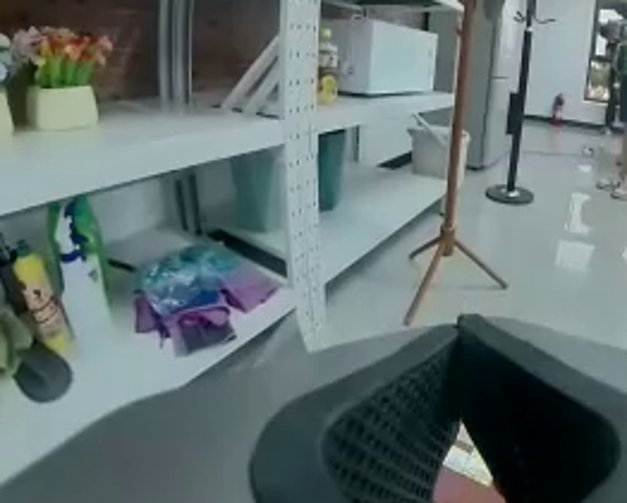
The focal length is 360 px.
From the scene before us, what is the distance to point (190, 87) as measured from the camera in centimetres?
115.5

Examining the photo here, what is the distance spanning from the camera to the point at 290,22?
0.669m

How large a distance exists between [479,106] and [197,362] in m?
2.123

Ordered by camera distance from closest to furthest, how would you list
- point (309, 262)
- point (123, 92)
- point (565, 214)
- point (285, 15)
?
point (285, 15)
point (309, 262)
point (123, 92)
point (565, 214)

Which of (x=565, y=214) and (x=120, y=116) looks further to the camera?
(x=565, y=214)

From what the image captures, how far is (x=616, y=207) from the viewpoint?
1590 mm

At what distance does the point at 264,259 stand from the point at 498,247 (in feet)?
3.052

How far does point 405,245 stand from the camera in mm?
1501

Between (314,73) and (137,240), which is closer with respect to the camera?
(314,73)

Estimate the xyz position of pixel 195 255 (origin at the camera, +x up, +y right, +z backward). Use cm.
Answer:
(-1.4, -29.6, -96.3)

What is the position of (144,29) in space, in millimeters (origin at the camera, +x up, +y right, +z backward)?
(651, -586, -1048)

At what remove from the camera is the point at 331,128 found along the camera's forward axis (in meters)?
0.886

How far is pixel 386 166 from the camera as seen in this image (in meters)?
2.230

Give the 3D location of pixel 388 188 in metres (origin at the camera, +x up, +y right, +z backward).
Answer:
(0.278, 0.327, -1.588)

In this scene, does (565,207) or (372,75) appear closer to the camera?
(372,75)

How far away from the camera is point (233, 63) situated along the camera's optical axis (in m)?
1.305

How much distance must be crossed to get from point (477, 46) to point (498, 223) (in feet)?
4.037

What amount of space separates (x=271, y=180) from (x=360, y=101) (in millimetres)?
362

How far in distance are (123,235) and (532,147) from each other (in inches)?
125.86

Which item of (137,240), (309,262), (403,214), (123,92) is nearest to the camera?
(309,262)

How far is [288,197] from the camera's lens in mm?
854

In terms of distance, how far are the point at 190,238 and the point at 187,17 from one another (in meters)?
0.695

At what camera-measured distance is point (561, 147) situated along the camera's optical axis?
2.803 meters
